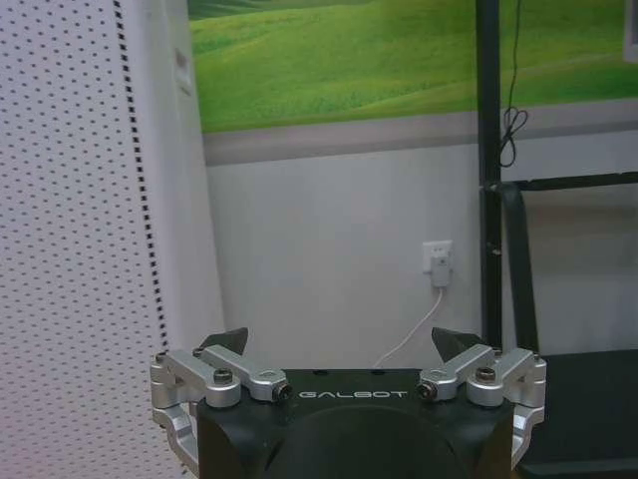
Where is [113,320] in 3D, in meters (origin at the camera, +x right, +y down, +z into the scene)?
(-0.316, 0.113, 0.598)

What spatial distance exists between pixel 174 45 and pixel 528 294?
850 mm

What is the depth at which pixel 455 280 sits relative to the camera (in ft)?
3.669

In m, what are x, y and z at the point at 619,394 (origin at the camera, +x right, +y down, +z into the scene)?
(0.701, 0.346, 0.914)

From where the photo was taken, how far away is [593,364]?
105.9 centimetres

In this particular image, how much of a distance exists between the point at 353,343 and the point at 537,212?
2.100ft

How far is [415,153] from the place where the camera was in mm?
1061

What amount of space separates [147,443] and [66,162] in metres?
0.453

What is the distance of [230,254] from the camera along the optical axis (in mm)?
1091

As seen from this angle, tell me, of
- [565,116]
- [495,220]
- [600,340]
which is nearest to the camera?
[495,220]

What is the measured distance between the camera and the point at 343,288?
1.114m

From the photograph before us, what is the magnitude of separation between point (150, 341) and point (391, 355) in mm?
738

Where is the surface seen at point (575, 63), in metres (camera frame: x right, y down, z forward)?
(0.680, -0.487, 1.035)

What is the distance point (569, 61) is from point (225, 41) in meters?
0.907

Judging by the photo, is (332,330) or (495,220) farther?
(332,330)

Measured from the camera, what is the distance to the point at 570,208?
109.7cm

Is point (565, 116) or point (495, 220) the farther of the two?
point (565, 116)

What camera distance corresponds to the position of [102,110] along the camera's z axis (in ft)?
1.807

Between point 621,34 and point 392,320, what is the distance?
97.5cm

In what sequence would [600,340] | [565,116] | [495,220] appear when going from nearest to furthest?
[495,220] → [565,116] → [600,340]

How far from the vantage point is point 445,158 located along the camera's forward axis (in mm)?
1065

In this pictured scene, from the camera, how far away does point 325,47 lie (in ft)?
3.324
